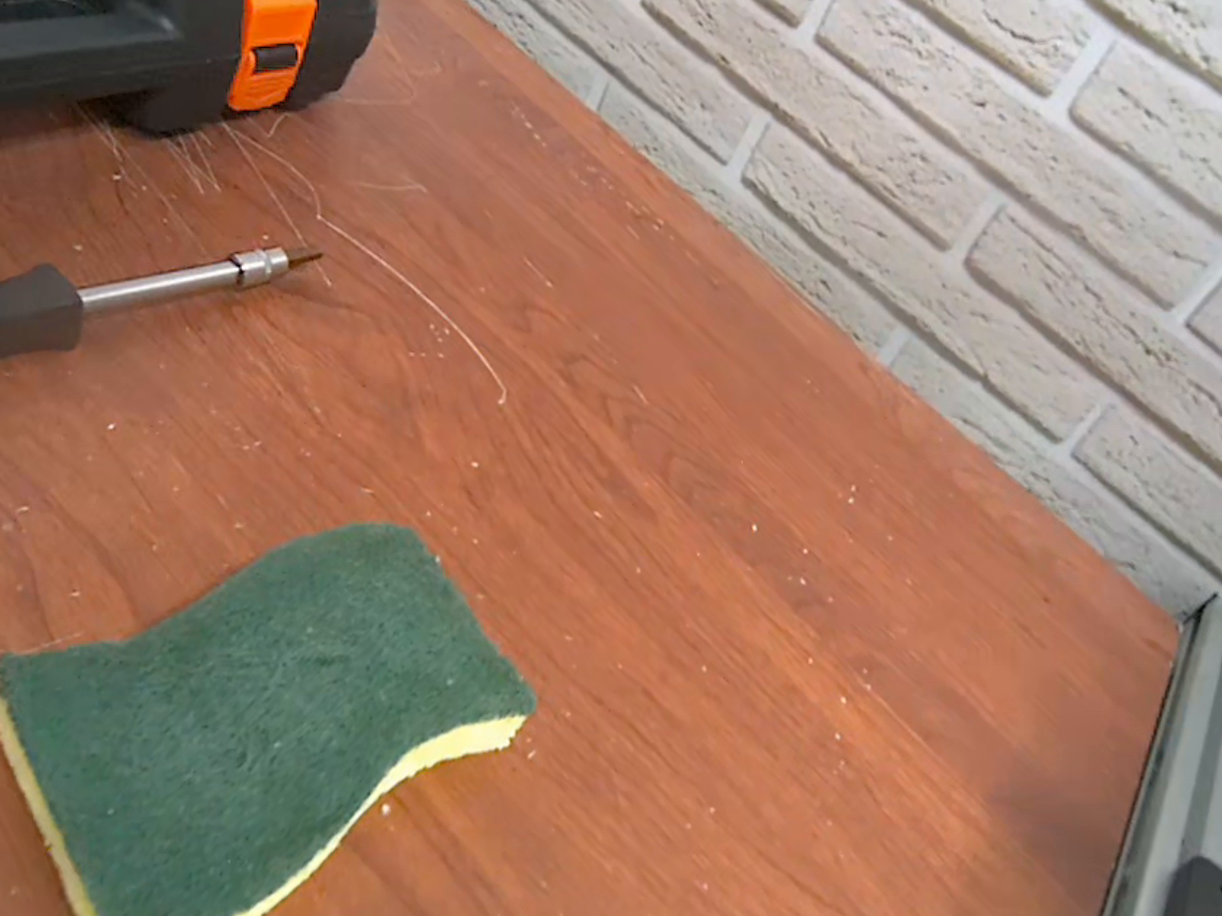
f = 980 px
The green-topped sponge is roughly three inches across.
The green-topped sponge has a depth from the camera of nine inches.
